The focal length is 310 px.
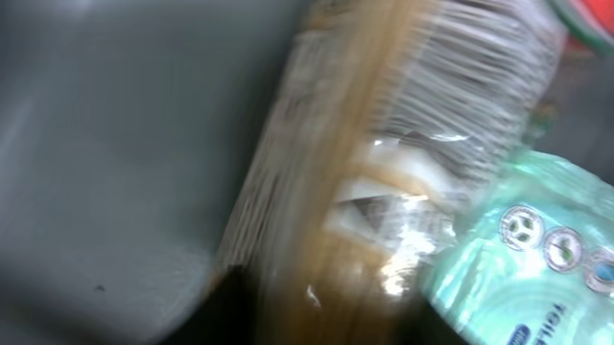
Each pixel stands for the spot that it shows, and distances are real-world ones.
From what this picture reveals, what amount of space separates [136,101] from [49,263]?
66 mm

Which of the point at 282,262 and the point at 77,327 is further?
the point at 77,327

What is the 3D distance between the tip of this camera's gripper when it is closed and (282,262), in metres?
0.017

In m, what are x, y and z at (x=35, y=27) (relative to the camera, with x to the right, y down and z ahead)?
(-0.084, -0.045, 0.095)

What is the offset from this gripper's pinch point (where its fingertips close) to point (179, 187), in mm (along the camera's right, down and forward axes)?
(-45, -29, 16)

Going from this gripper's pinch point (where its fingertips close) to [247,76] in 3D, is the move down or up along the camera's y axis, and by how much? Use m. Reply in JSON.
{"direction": "up", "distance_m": 0.068}

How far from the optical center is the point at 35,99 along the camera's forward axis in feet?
0.332

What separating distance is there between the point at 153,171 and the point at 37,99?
1.67 inches

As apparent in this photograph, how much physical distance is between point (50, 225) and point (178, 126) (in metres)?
0.057

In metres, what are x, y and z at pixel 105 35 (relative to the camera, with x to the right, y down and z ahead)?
(-0.067, -0.046, 0.102)

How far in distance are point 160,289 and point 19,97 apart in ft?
0.260

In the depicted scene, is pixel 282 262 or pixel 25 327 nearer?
pixel 282 262

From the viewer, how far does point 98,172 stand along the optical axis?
0.355 feet

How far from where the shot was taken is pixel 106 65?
0.340 feet

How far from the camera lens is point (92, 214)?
0.359 feet

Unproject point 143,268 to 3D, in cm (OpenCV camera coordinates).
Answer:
(-6.0, 3.5, 11.3)

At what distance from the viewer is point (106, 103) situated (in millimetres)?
106

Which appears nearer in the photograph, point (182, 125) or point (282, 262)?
point (282, 262)

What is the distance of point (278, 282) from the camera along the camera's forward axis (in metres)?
0.081

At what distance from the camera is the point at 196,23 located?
10.5 centimetres

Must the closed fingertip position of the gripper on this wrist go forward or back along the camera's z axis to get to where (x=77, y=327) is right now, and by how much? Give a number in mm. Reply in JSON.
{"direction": "forward", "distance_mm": 18}

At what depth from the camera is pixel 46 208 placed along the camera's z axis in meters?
0.108

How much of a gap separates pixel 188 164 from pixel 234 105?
2.6cm

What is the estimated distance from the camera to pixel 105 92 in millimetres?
105
